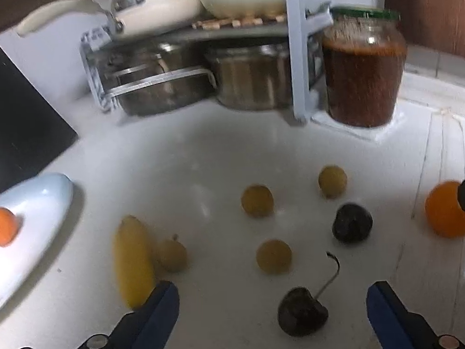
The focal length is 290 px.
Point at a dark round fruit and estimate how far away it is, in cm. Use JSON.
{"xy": [351, 222], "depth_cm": 19.9}
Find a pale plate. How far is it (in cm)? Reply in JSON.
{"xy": [38, 198], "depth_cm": 27.7}
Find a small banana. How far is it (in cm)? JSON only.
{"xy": [131, 260], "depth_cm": 18.4}
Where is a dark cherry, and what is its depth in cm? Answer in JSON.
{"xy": [301, 310], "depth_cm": 15.3}
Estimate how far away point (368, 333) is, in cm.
15.7
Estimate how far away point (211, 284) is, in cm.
19.3
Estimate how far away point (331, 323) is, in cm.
16.5
